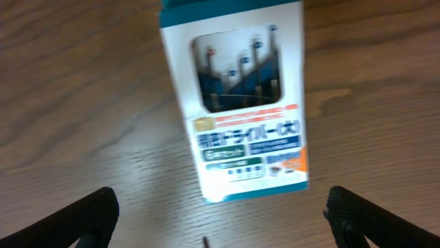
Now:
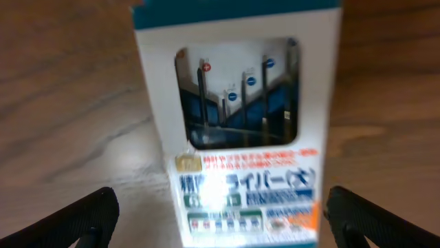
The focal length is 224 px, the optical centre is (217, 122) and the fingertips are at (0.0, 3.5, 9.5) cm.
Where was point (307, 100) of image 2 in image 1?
[286, 68]
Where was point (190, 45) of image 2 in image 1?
[199, 37]
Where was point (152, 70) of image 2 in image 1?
[174, 57]
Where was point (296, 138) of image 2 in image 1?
[281, 97]
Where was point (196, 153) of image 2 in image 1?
[209, 115]
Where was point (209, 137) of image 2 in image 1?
[218, 102]
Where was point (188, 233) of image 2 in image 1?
[207, 182]
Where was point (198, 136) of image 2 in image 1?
[210, 102]
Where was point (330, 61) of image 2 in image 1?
[299, 38]
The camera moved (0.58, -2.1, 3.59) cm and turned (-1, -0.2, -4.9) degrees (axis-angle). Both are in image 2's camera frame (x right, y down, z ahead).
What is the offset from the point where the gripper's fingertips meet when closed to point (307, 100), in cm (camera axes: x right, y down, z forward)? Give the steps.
In image 1: (286, 68)
Lens distortion: small
Corrected for the turn = (286, 68) rotated by (1, 0.2, 4.9) degrees = (292, 70)
Parallax in y = 70 - 100 = -30 px
Pixels from centre = 70 - 122 = -52 px
Depth = (focal length * move down - pixels from centre * move ahead) / parallax = (224 * (-2.1) - (-52) * 3.59) / (-30) = (-470.4 - (-186.68)) / (-30) = -283.72 / (-30) = 9.5 cm
Right of the camera = (x - centre x) * depth / focal length = (307 - 217) * 9.5 / 224 = 3.8 cm
Down from the camera = (y - centre y) * depth / focal length = (100 - 122) * 9.5 / 224 = -0.9 cm
From the fingertips = (right, down, depth) - fingertips = (3.8, -0.9, 9.5) - (0.0, 3.5, 9.5) = (3.8, -4.4, 0.0) cm
Would closing now pinch that exact spot? no
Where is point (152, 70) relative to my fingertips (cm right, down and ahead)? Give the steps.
In image 1: (174, 57)
Lens distortion: small
Corrected for the turn = (174, 57) rotated by (1, 0.2, 4.9) degrees = (180, 49)
Parallax in x = 180 - 152 = 28 px
Pixels from centre = 180 - 217 = -37 px
Depth = (focal length * move right - pixels from centre * move ahead) / parallax = (224 * 0.58 - (-37) * 3.59) / 28 = (129.92 - (-132.83)) / 28 = 262.75 / 28 = 9.4 cm
Right of the camera = (x - centre x) * depth / focal length = (152 - 217) * 9.4 / 224 = -2.7 cm
Down from the camera = (y - centre y) * depth / focal length = (70 - 122) * 9.4 / 224 = -2.2 cm
From the fingertips = (right, down, depth) - fingertips = (-2.7, -2.2, 9.4) - (0.0, 3.5, 9.5) = (-2.7, -5.7, -0.1) cm
Would closing now pinch that exact spot? no
